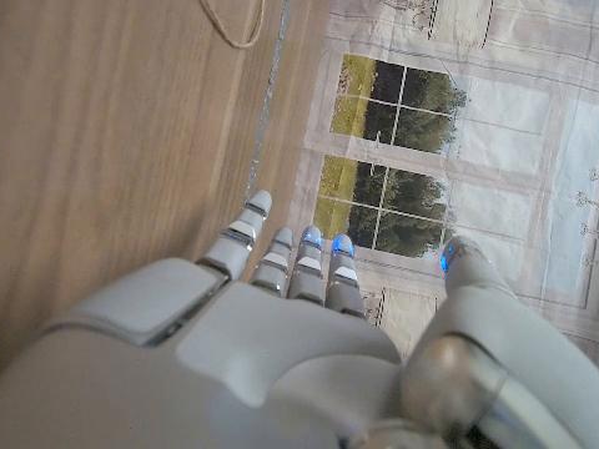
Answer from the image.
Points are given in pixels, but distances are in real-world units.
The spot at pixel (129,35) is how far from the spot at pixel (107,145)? Around 40 mm.
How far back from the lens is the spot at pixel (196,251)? 210 mm or so.
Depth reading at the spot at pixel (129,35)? It's about 120 mm away.
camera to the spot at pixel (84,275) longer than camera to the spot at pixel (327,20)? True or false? false
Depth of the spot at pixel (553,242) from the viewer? The spot at pixel (553,242) sits about 482 mm away.
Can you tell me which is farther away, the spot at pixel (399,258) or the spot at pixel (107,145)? Probably the spot at pixel (399,258).
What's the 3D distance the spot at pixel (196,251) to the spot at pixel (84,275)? Estimated: 89 mm.
